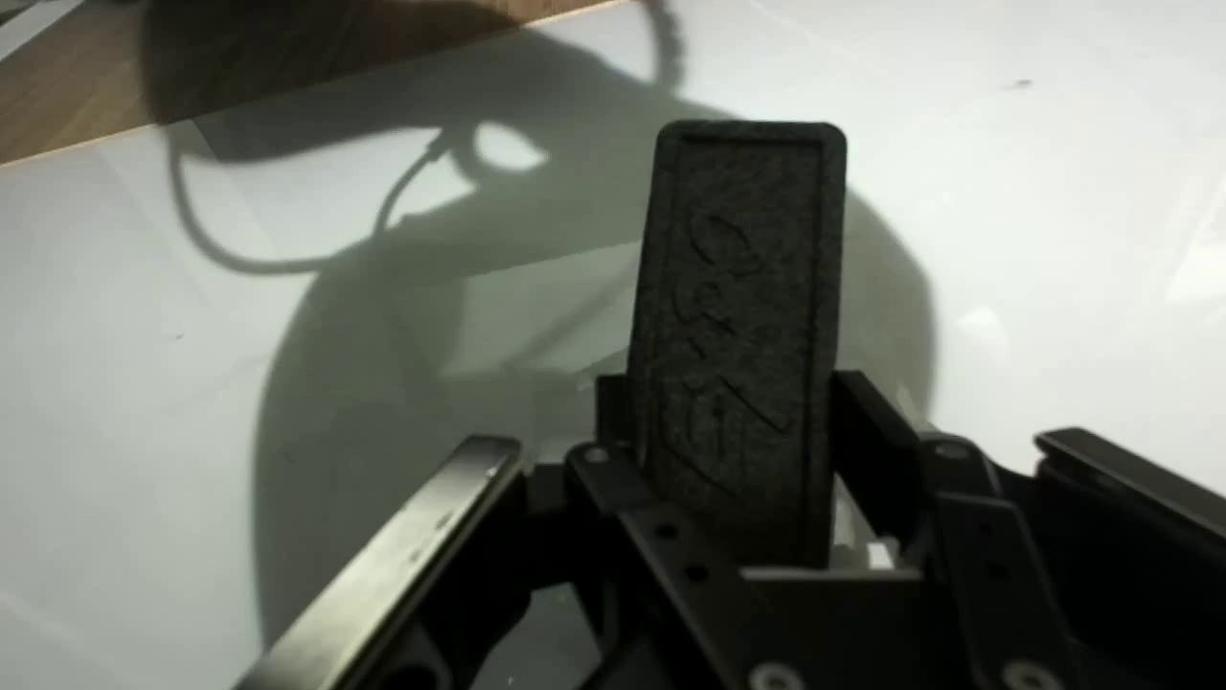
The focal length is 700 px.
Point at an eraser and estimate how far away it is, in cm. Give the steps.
Location: (741, 317)
Edges: (725, 541), (742, 120)
Size in the image = sqrt((742 - 725)^2 + (541 - 120)^2) = 421 px
Actual size: about 10.7 cm
Distance from the camera = focal length * actual size / size in the image = 700 * 10.7 / 421 = 17.8 cm
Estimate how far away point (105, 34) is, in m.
0.810
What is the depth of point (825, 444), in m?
0.155
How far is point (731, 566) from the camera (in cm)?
9.0
